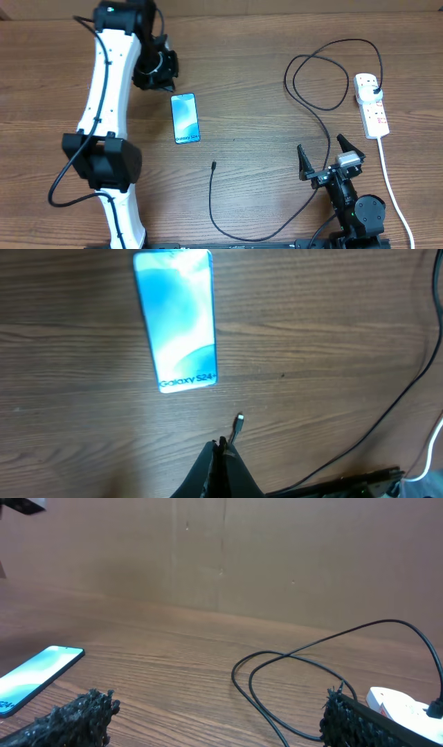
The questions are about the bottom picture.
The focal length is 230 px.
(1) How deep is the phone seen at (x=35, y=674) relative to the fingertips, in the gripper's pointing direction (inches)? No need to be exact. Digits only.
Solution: 9
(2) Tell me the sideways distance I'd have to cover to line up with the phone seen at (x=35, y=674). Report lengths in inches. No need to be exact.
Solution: 12 left
